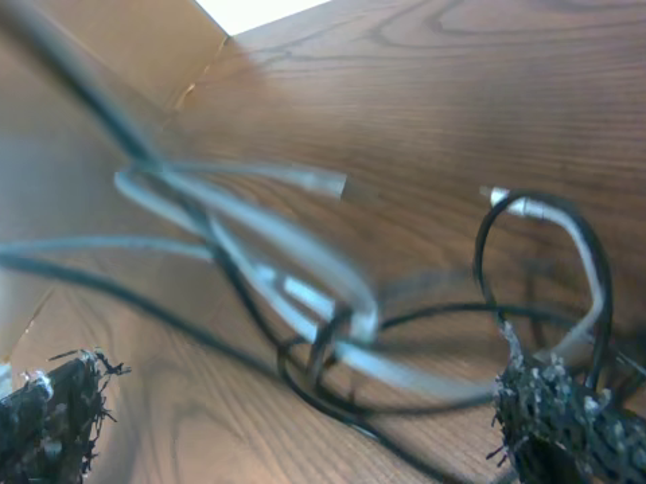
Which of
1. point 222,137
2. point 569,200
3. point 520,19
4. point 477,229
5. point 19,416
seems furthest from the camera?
point 222,137

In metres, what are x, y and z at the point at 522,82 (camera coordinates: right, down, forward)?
(0.149, -0.119, 0.336)

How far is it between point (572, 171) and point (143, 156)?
81.9 centimetres

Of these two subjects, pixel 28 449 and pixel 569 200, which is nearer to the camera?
pixel 28 449

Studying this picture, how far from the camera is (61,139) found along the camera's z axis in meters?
0.784

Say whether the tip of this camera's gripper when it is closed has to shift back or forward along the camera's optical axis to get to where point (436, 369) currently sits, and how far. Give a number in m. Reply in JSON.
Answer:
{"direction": "forward", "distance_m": 0.169}

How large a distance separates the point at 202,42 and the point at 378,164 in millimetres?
697

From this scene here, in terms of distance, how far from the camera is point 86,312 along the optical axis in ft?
2.182

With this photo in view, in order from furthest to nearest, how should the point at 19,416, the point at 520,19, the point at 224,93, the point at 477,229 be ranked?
1. the point at 224,93
2. the point at 520,19
3. the point at 477,229
4. the point at 19,416

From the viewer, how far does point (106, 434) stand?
453mm

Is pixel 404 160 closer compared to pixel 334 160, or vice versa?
pixel 404 160

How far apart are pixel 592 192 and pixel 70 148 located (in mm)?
848

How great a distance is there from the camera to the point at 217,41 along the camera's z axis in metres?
0.925

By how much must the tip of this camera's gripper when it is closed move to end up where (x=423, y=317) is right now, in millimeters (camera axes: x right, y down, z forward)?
(72, 15, 193)

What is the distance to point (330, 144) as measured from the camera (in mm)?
458

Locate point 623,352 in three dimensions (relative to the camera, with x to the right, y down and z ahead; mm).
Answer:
(139, 51, 212)

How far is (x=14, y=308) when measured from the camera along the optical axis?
80.7cm

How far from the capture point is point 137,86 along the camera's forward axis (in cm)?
84.8

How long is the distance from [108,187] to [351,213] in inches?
26.31

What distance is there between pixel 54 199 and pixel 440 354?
0.809m

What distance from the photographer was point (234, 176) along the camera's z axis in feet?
1.854

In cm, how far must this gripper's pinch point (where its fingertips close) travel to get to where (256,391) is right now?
27.0

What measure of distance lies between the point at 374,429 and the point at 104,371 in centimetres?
40.7

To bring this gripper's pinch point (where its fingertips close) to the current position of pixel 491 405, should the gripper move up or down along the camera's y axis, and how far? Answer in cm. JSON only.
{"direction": "down", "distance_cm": 5.1}

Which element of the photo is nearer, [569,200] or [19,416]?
[19,416]

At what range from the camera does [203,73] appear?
2.979 ft

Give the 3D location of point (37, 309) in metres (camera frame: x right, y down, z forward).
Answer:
(-0.576, 0.137, 0.832)
